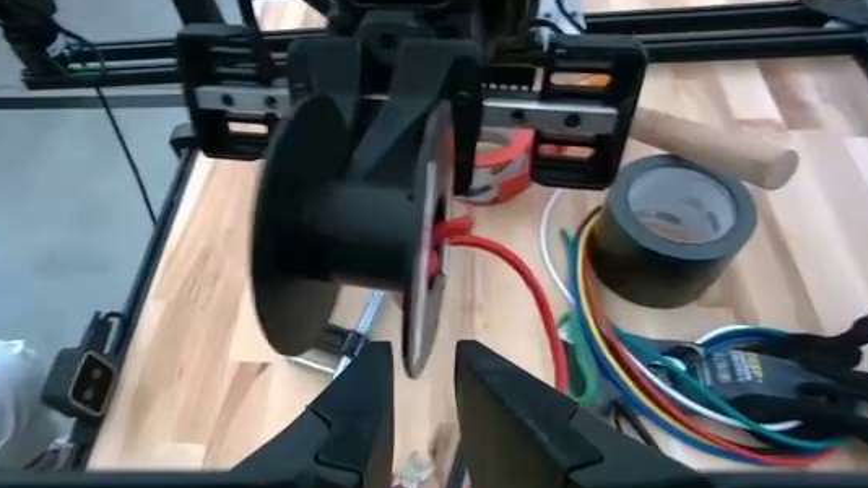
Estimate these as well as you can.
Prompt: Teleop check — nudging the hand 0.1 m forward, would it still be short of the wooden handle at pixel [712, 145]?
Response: yes

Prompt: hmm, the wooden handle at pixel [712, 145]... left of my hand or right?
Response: right

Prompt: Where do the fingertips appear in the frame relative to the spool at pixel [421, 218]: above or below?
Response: below

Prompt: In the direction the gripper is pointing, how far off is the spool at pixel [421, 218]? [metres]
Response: 0.030

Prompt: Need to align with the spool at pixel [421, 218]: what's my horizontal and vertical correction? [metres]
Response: right 0.002, up 0.024

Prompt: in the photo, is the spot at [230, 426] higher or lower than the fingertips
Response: lower

